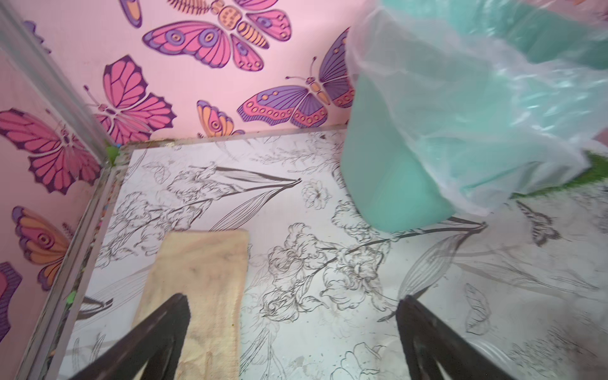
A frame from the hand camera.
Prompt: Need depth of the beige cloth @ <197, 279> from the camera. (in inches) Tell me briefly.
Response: The distance from the camera to the beige cloth @ <197, 279> is 11.5 inches.

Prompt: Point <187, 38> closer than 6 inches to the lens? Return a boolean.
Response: False

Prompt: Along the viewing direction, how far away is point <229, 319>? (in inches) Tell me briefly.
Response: Point <229, 319> lies at roughly 10.6 inches from the camera.

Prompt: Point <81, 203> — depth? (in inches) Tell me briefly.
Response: Along the camera's viewing axis, point <81, 203> is 15.5 inches out.

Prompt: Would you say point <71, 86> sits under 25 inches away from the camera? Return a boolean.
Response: True

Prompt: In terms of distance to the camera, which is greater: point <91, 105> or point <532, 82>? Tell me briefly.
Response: Of point <91, 105> and point <532, 82>, the more distant from the viewpoint is point <91, 105>.

